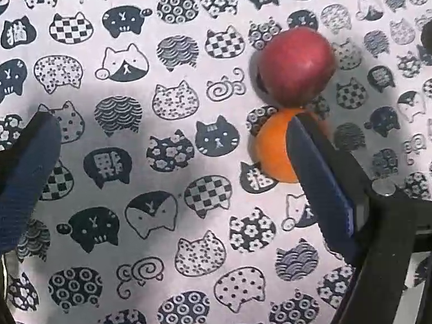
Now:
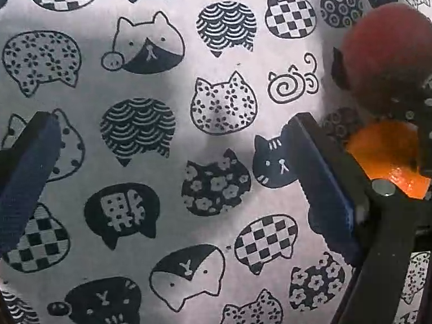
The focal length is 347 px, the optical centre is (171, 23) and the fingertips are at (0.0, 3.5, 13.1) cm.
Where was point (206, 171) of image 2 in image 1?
[162, 143]
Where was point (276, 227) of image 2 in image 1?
[214, 184]
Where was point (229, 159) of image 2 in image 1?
[178, 136]
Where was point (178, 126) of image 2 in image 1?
[144, 113]
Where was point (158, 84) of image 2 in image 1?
[131, 88]
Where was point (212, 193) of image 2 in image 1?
[167, 157]
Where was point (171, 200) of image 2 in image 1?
[139, 160]
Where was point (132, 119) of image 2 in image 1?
[114, 108]
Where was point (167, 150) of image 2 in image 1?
[137, 128]
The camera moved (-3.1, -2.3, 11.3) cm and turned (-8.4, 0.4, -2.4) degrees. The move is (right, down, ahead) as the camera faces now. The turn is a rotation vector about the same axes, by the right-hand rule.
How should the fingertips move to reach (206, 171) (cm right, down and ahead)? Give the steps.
Match in image 1: (162, 143)
Lens distortion: noticeable, but triangulation still works here
With the camera's turn undone = (162, 143) rotated by (8.4, -0.4, 2.4) degrees = (156, 88)
Parallax in y = 88 − 171 = -83 px
Pixels from centre = 88 − 23 = 65 px
Depth = (focal length × move down − pixels from centre × move ahead) / parallax = (347 × (-2.3) − 65 × 11.3) / (-83) = (-798.1 − 734.5) / (-83) = -1532.6 / (-83) = 18.5 cm
Right of the camera ≈ 2.0 cm
Down from the camera ≈ 8.5 cm
Offset = (right, down, depth) − fingertips = (2.0, 8.5, 18.5) − (0.0, 3.5, 13.1) = (2.0, 5.0, 5.4) cm
If I closed now, would that point be between the fingertips? no
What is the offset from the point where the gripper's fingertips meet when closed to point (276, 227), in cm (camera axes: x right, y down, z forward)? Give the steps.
Match in image 1: (214, 184)
Lens distortion: too large to triangulate
Estimated depth ≈ 17.0 cm
Right of the camera ≈ 6.1 cm
Down from the camera ≈ 11.9 cm
Offset = (right, down, depth) − fingertips = (6.1, 11.9, 17.0) − (0.0, 3.5, 13.1) = (6.1, 8.4, 3.9) cm
If I closed now, would that point be between the fingertips? no
